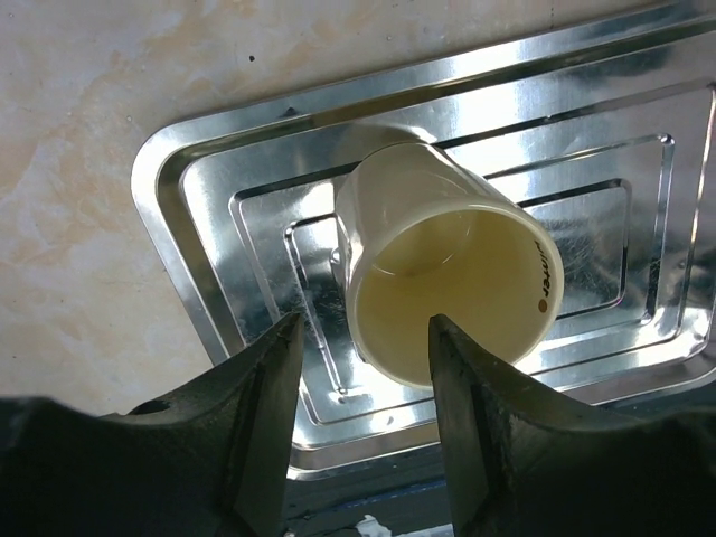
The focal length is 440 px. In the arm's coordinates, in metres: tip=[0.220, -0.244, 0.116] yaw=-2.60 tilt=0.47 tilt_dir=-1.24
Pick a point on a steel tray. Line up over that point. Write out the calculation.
Steel tray: at (585, 120)
Spot straight below the gripper: (365, 318)
Offset right in the picture ≈ 0.125 m
Offset up in the picture ≈ 0.057 m
Picture right, in the arm's axes = (cos(yaw), sin(yaw)) = (cos(-2.60), sin(-2.60)) = (-0.857, -0.516)
Picture up, in the arm's axes = (-sin(yaw), cos(yaw)) = (0.516, -0.857)
Move = offset right × picture right + offset up × picture up = 0.125 × (-0.857, -0.516) + 0.057 × (0.516, -0.857) = (-0.078, -0.113) m
Target = tip + move = (0.220, -0.244) + (-0.078, -0.113) = (0.142, -0.357) m
Distance to move = √((-0.078)² + (-0.113)²) = 0.137 m
Lined up before the move (within 0.02 m)? 0.137 ≥ 0.02, so no
